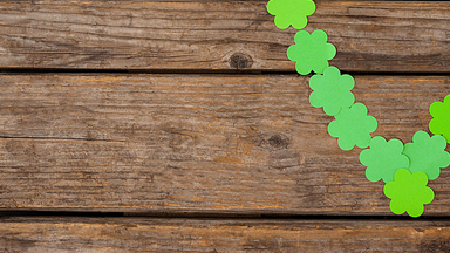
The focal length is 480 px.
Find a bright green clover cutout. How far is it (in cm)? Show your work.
Position in the image: (383, 158)
Opposite edges: (365, 173), (402, 143)
Size in the image = sqrt((402 - 365)**2 + (173 - 143)**2) = 48 px
Physical size ~ 4.5 cm
Distance from the camera = focal length * physical size / size in the image = 480 * 4.5 / 48 = 45.0 cm
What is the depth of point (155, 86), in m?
0.461
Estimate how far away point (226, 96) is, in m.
0.460
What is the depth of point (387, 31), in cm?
46.0
